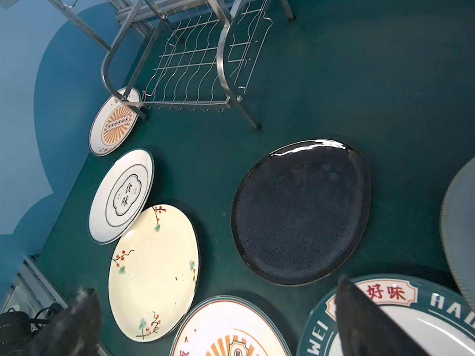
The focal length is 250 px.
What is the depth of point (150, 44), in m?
0.61
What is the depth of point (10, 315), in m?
0.41
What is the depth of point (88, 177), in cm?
68.3
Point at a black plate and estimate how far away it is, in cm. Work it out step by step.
Position in the image: (301, 208)
Opposite edges: (232, 212), (369, 212)
Span in the image = 369 - 232 = 137 px
True span: about 17.7 cm
Depth = focal length * true span / span in the image = 250 * 17.7 / 137 = 32.3 cm
